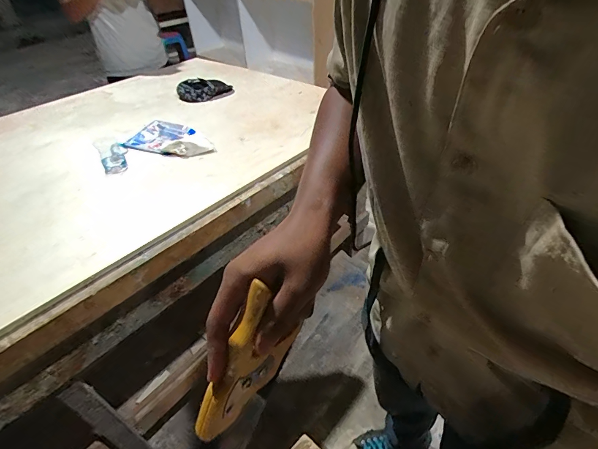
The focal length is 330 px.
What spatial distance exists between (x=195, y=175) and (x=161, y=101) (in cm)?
62.0

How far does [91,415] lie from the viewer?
31.11 inches

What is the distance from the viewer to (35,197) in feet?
2.809

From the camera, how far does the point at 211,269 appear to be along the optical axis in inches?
35.44

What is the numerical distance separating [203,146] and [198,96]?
0.413 metres

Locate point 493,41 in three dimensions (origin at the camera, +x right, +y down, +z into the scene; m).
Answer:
(0.093, -0.088, 0.159)

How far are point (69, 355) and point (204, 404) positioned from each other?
58.0cm

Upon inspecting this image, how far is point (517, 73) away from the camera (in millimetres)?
157

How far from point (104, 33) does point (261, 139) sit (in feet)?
3.235

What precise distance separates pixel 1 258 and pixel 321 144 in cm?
73.9

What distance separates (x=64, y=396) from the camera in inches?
28.63

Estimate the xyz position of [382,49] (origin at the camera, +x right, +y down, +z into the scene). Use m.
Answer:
(0.058, -0.122, 0.232)

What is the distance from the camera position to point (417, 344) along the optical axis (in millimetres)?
422

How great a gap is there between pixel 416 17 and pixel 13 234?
921 mm

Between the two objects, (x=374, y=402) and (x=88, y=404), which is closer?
(x=88, y=404)

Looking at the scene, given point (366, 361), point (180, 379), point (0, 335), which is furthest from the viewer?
point (366, 361)

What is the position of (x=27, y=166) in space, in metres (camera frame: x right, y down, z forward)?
(-0.771, -0.164, 0.946)

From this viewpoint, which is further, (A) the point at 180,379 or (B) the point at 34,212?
(A) the point at 180,379

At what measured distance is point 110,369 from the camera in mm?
1140

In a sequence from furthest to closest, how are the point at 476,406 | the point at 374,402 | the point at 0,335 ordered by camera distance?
the point at 374,402 → the point at 0,335 → the point at 476,406

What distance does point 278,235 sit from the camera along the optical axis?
287mm

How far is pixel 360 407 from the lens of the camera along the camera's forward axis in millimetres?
1139

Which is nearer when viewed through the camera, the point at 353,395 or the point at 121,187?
the point at 121,187
